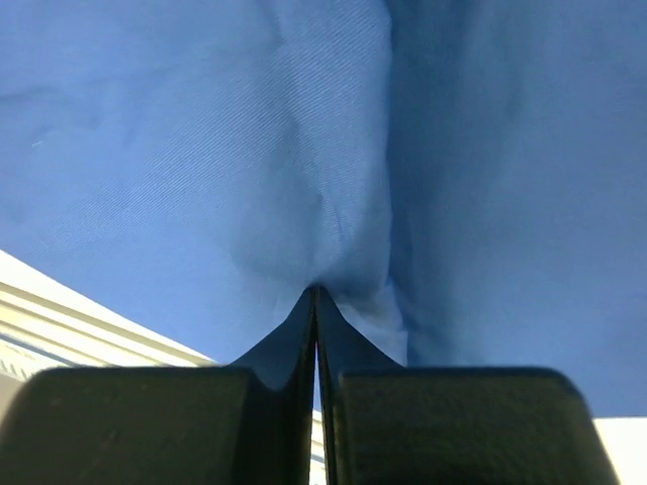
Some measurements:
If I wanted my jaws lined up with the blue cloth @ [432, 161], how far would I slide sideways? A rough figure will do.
Measured left/right from the fingertips, the blue cloth @ [432, 161] sits 4 cm right.
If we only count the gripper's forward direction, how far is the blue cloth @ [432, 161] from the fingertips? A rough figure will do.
The approach-axis offset between the TCP and the blue cloth @ [432, 161] is 3 cm.
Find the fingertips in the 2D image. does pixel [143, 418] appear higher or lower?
Pixel [143, 418] is lower in the 2D image.
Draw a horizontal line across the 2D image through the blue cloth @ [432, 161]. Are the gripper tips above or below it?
In the 2D image, the gripper tips are below the blue cloth @ [432, 161].
